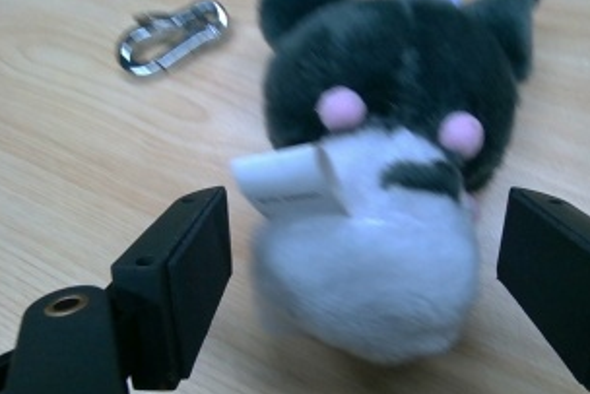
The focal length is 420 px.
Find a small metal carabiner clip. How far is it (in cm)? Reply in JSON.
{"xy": [167, 35], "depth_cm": 18.1}
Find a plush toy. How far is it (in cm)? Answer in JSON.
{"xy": [398, 68], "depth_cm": 10.4}
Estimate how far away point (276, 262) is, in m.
0.082
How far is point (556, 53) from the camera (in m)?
0.157
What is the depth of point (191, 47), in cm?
17.4
